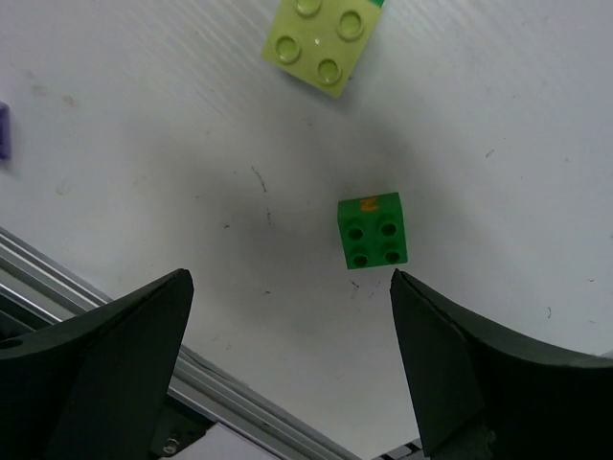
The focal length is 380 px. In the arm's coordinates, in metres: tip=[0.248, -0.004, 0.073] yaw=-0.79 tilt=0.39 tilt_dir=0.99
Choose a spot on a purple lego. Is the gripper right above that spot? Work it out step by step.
Purple lego: pixel (5, 124)
Spot straight below the gripper: (305, 209)
Offset right in the picture ≈ -0.157 m
Offset up in the picture ≈ 0.043 m
Picture right, in the arm's axes = (cos(yaw), sin(yaw)) = (cos(-0.79), sin(-0.79)) = (0.704, -0.710)
Picture up, in the arm's axes = (-sin(yaw), cos(yaw)) = (0.710, 0.704)
Move = offset right × picture right + offset up × picture up = -0.157 × (0.704, -0.710) + 0.043 × (0.710, 0.704) = (-0.080, 0.142) m
Goal = tip + move = (0.248, -0.004) + (-0.080, 0.142) = (0.168, 0.138) m
Length of the move = √((-0.080)² + 0.142²) = 0.163 m
Lined up (within 0.02 m)? 0.163 ≥ 0.02, so no
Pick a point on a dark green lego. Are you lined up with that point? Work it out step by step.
Dark green lego: pixel (371, 222)
Spot straight below the gripper: (305, 209)
Offset right in the picture ≈ 0.034 m
Offset up in the picture ≈ 0.004 m
Picture right, in the arm's axes = (cos(yaw), sin(yaw)) = (cos(-0.79), sin(-0.79)) = (0.704, -0.710)
Picture up, in the arm's axes = (-sin(yaw), cos(yaw)) = (0.710, 0.704)
Move = offset right × picture right + offset up × picture up = 0.034 × (0.704, -0.710) + 0.004 × (0.710, 0.704) = (0.027, -0.021) m
Goal = tip + move = (0.248, -0.004) + (0.027, -0.021) = (0.275, -0.025) m
Length of the move = √(0.027² + (-0.021)²) = 0.034 m
Lined up (within 0.02 m)? 0.034 ≥ 0.02, so no
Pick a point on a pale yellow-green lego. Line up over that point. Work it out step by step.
Pale yellow-green lego: pixel (318, 37)
Spot straight below the gripper: (305, 209)
Offset right in the picture ≈ 0.008 m
Offset up in the picture ≈ 0.085 m
Picture right, in the arm's axes = (cos(yaw), sin(yaw)) = (cos(-0.79), sin(-0.79)) = (0.704, -0.710)
Picture up, in the arm's axes = (-sin(yaw), cos(yaw)) = (0.710, 0.704)
Move = offset right × picture right + offset up × picture up = 0.008 × (0.704, -0.710) + 0.085 × (0.710, 0.704) = (0.066, 0.054) m
Goal = tip + move = (0.248, -0.004) + (0.066, 0.054) = (0.314, 0.050) m
Length of the move = √(0.066² + 0.054²) = 0.085 m
Lined up before moving (within 0.02 m)? 0.085 ≥ 0.02, so no
